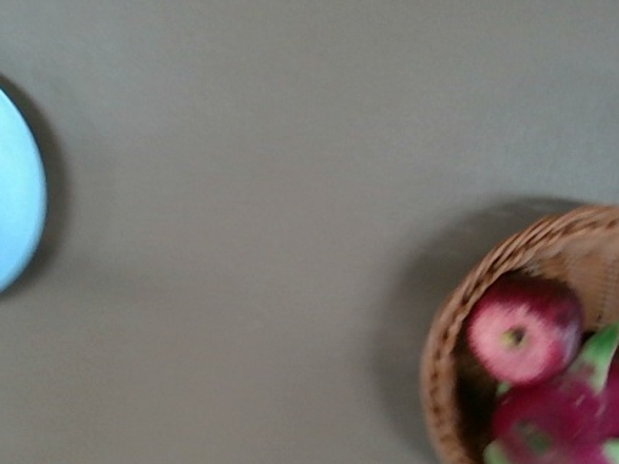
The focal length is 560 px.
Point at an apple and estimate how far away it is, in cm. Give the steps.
Location: (523, 332)
Edge pixels: (469, 320), (580, 340)
Size in the image = sqrt((580 - 469)**2 + (340 - 320)**2) = 113 px
Physical size ~ 7.1 cm
Depth = focal length * physical size / size in the image = 560 * 7.1 / 113 = 35.2 cm
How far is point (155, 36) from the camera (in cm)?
40.8
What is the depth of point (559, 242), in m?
0.372
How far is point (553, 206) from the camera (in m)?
0.427
